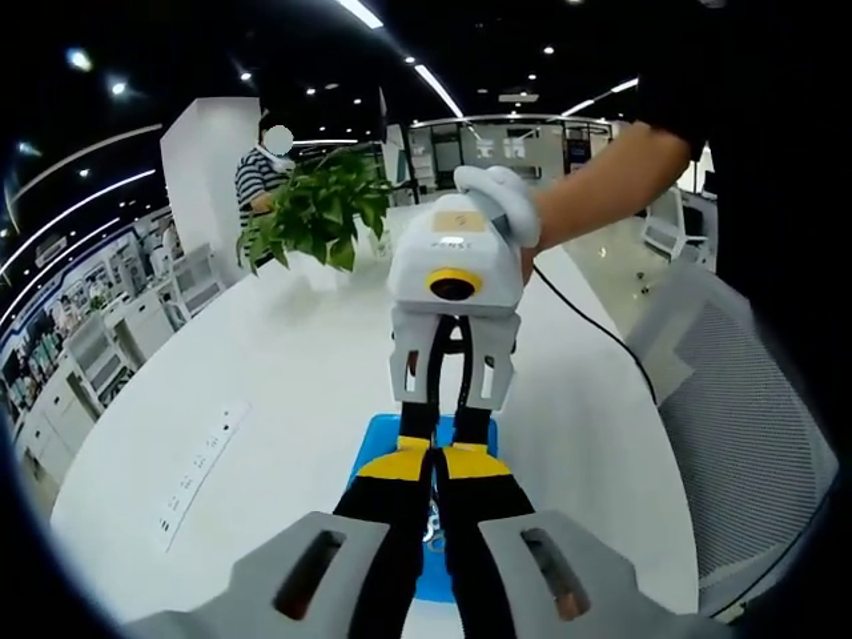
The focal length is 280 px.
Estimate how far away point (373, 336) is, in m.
0.48
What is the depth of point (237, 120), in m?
2.07
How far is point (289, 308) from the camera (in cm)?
64.3
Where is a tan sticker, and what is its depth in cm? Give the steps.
Position in the image: (447, 220)
Edges: (433, 221), (485, 221)
Size in the image = 485 - 433 = 52 px
Physical size ≈ 2.6 cm
Depth = focal length · physical size / size in the image = 280 · 2.6 / 52 = 14.0 cm
